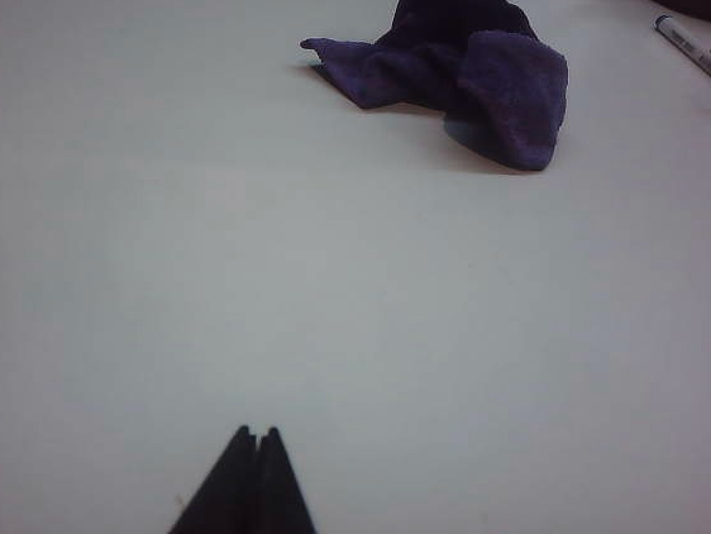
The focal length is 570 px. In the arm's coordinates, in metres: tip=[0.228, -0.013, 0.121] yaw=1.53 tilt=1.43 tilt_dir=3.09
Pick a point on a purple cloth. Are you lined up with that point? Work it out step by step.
Purple cloth: at (462, 49)
Going straight down, the gripper lands: below the image
Error right in the image ≈ 0.111 m
Error up in the image ≈ 0.337 m
Image right, in the arm's axes = (cos(yaw), sin(yaw)) = (cos(1.53), sin(1.53)) = (0.041, 0.999)
Image up, in the arm's axes = (-sin(yaw), cos(yaw)) = (-0.999, 0.041)
Move = error right * image right + error up * image up = 0.111 * (0.041, 0.999) + 0.337 * (-0.999, 0.041) = (-0.332, 0.125) m
New position = tip + move = (0.228, -0.013) + (-0.332, 0.125) = (-0.104, 0.112) m
Distance to move = sqrt((-0.332)^2 + 0.125^2) = 0.355 m
Lined up (within 0.02 m)? 0.355 >= 0.02, so no
